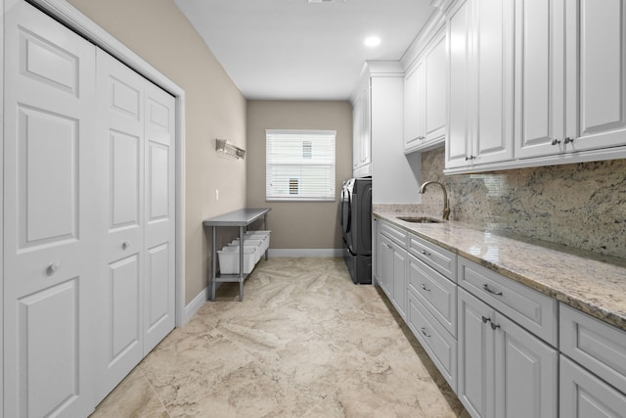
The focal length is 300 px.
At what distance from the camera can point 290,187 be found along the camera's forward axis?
206 inches

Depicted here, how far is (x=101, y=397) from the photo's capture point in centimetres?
163

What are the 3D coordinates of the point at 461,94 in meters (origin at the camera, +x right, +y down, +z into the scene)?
(1.07, -0.83, 2.16)

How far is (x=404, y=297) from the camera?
2.43 metres

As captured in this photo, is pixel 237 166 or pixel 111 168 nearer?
pixel 111 168

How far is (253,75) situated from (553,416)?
13.8 feet

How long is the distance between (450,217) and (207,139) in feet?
8.56

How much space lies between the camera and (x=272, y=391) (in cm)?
174

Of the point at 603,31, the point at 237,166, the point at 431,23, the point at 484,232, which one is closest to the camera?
the point at 603,31

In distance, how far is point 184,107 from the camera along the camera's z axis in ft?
8.34

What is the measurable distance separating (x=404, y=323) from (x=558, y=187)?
1572 millimetres

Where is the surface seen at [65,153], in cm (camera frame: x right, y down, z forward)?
(-113, -25, 136)

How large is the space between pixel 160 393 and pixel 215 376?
307mm

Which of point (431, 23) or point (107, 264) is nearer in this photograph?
point (107, 264)

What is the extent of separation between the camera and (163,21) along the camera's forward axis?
2.22 metres

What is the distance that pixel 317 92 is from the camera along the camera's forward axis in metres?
4.68

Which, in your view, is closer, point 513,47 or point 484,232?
point 513,47

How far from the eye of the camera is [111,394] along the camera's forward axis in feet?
5.57

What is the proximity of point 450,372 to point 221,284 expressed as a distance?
2.77 metres

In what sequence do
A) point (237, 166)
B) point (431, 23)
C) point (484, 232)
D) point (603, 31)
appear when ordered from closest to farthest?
point (603, 31) → point (484, 232) → point (431, 23) → point (237, 166)

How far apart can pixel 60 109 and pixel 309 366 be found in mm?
1955

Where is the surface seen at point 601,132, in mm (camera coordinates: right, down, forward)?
(1068, -283, 1109)

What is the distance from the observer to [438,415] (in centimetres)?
155
